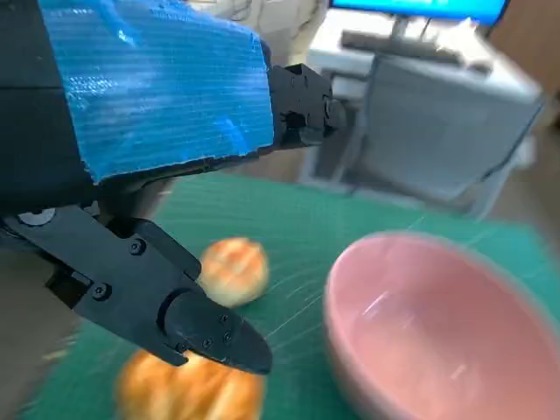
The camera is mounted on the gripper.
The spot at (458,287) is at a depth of thirty-six centimetres.
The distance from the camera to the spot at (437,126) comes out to one hundred centimetres.
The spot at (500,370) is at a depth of thirty-one centimetres.
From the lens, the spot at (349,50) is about one hundred fifteen centimetres away.
